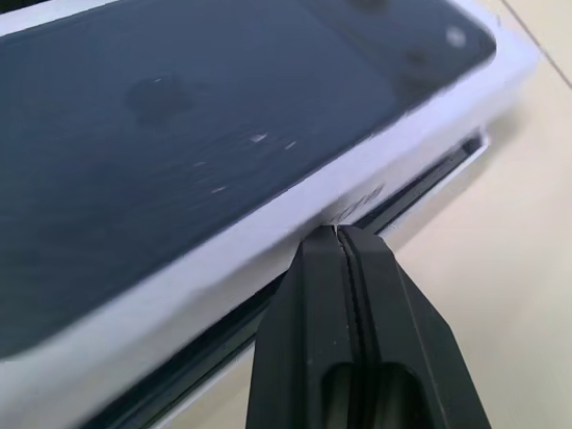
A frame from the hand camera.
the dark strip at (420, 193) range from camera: 13 centimetres.
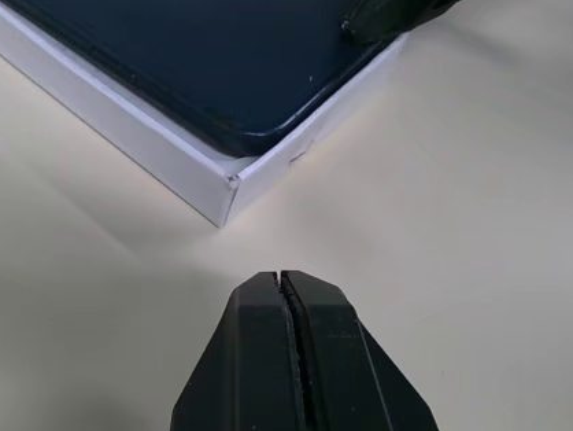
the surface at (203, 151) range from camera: 14 centimetres.
